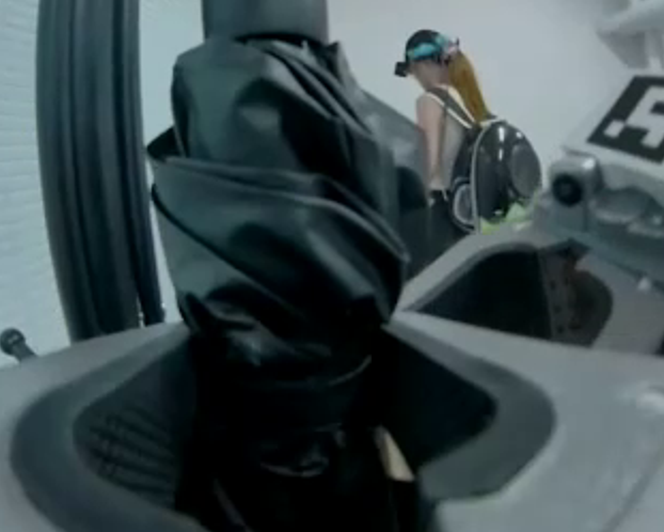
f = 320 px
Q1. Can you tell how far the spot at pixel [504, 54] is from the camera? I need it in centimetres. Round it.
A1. 227 cm

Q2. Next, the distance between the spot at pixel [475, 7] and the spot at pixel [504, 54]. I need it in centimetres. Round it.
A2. 49 cm

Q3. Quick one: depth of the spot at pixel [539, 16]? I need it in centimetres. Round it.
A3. 213 cm

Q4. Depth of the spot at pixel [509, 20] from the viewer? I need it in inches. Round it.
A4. 85 in

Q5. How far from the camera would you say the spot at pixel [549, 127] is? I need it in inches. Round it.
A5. 96 in

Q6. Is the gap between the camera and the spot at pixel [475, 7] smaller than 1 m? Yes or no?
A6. no

